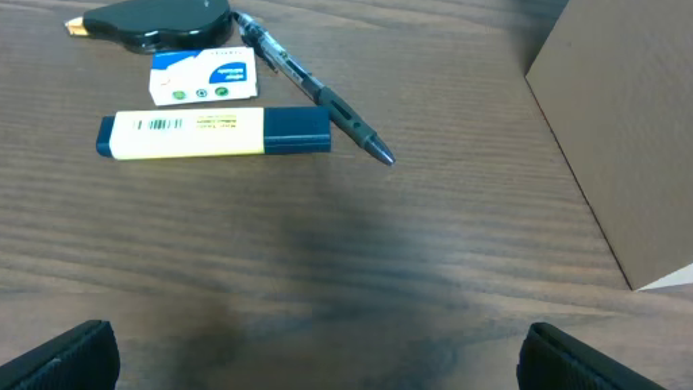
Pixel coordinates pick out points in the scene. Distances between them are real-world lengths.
### Any idea how far the spot at pixel (301, 188) is from the spot at pixel (632, 138)?
Approximately 144mm.

### Estimate depth: the spot at pixel (439, 294).
Looks like 196mm.

### Is the spot at pixel (308, 143) or is the spot at pixel (206, 331) the farther one from the camera?
That's the spot at pixel (308, 143).

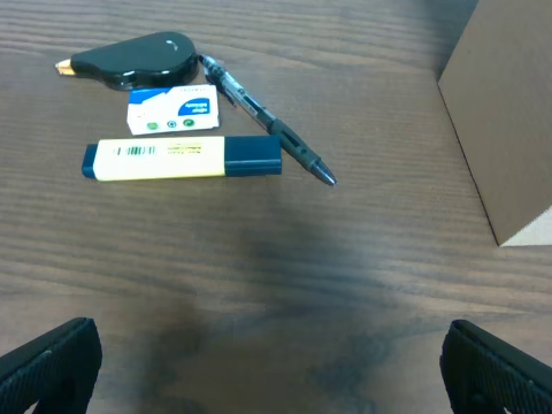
### Any idea how far the spot at pixel (242, 37) is from the spot at pixel (231, 82)?
Approximately 64mm.

### Estimate depth: the spot at pixel (109, 32).
Looks like 293mm.

### Is the spot at pixel (231, 82) or is the spot at pixel (323, 388) the farther one from the camera?
That's the spot at pixel (231, 82).

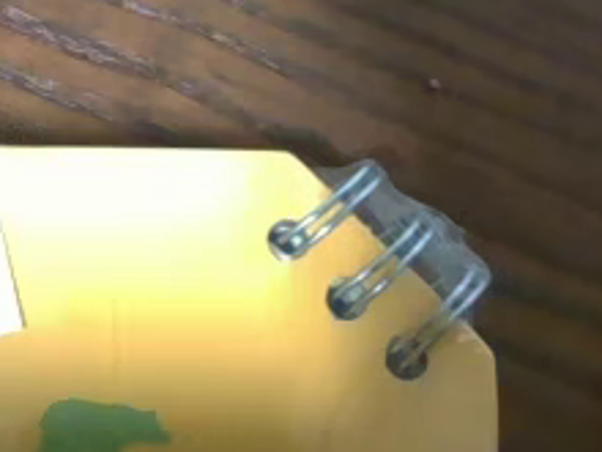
### Any idea how far the spot at pixel (436, 327) is from the spot at pixel (318, 184)?
Approximately 20mm.

### Estimate depth: the spot at pixel (318, 352).
Looks like 96mm.

